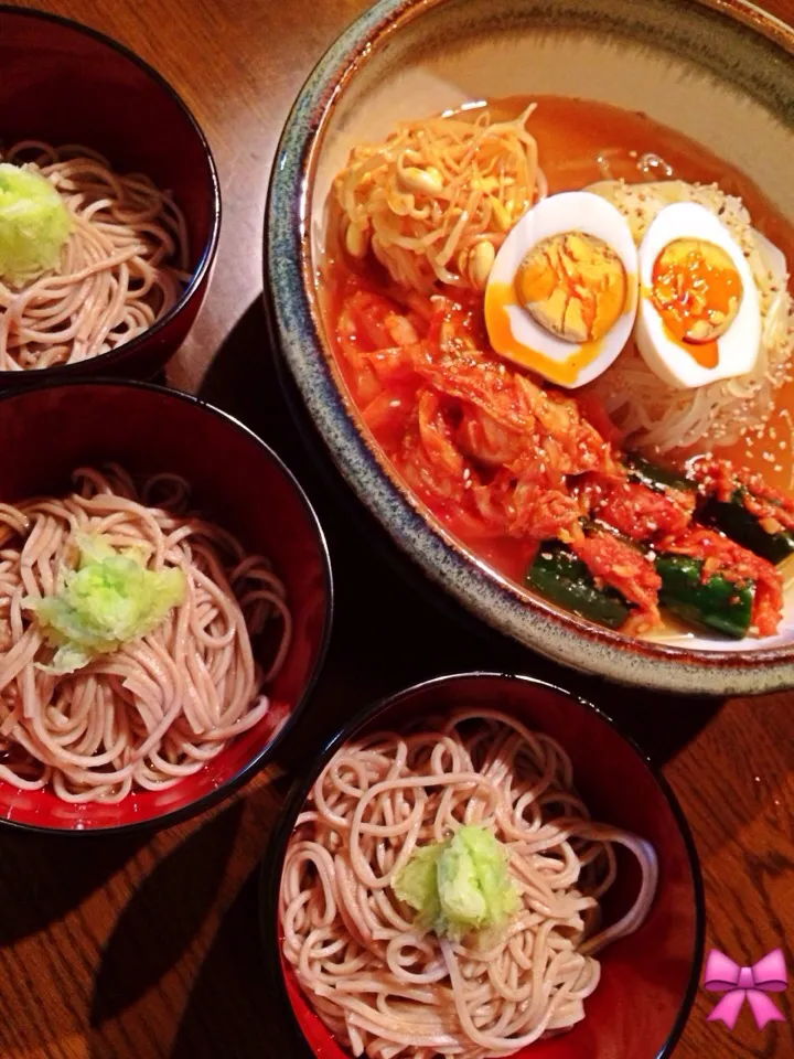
Between point x=565, y=645 and the egg white @ x=549, y=226, the one that comes first in depth is point x=565, y=645.
From the look of it, the cucumber piece @ x=575, y=586 is 40.2 centimeters from the camera.
Along the camera's viewing axis, the halved boiled egg @ x=565, y=288 is 41.6 centimeters out.
The camera sees point x=500, y=520 at a depth of 40.7 centimeters.
Point x=723, y=827 sits 39.9 centimeters from the camera.
